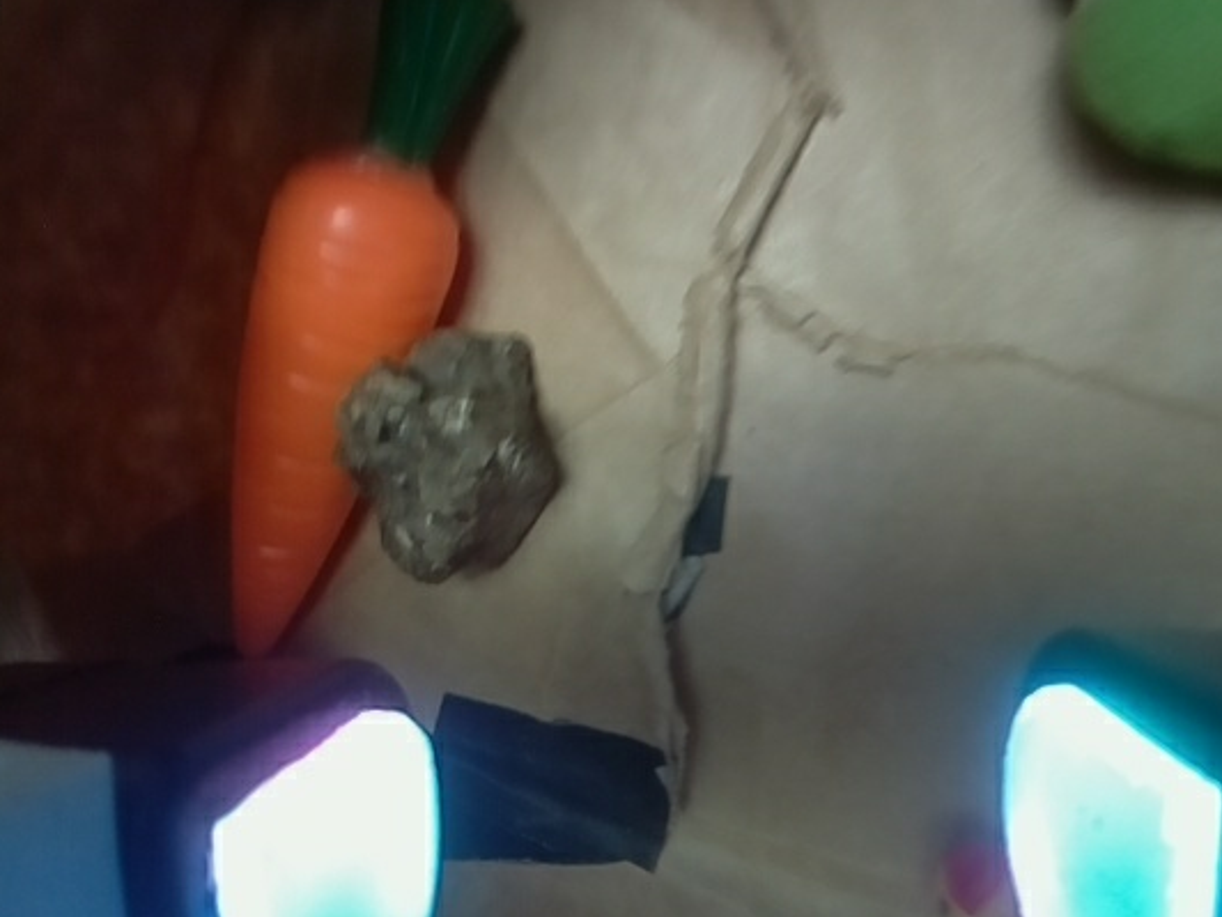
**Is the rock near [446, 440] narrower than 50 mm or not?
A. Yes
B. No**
A

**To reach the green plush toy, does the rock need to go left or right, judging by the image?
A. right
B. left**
A

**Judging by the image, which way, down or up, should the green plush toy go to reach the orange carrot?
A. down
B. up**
A

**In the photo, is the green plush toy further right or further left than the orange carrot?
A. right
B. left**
A

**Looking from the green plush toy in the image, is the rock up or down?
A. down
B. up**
A

